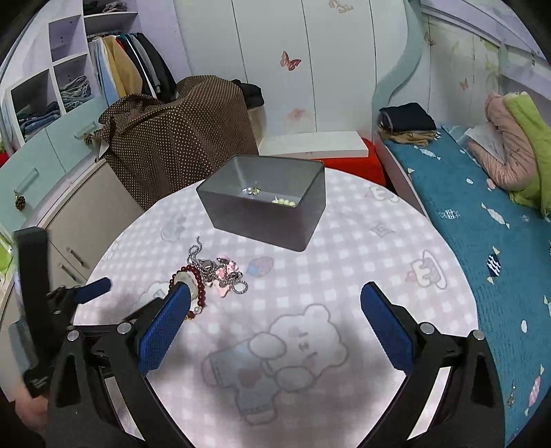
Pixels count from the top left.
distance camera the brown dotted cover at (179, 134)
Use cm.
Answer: 59.3 cm
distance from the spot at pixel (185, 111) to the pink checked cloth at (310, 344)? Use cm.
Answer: 70.4 cm
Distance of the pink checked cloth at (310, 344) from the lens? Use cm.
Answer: 16.7 cm
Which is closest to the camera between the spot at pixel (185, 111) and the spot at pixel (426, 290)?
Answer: the spot at pixel (426, 290)
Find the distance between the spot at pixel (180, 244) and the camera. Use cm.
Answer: 29.0 cm
